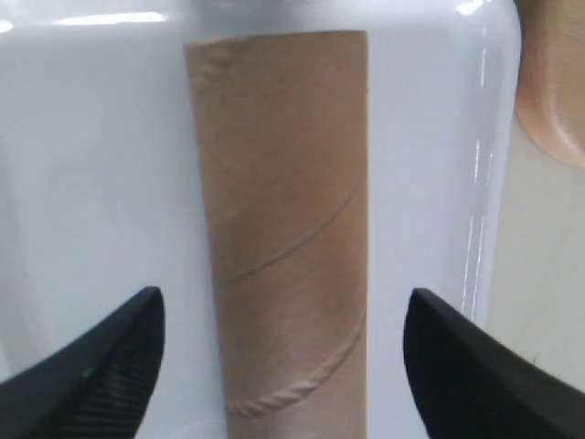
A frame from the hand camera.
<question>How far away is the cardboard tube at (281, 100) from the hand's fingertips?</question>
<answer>5.8cm</answer>
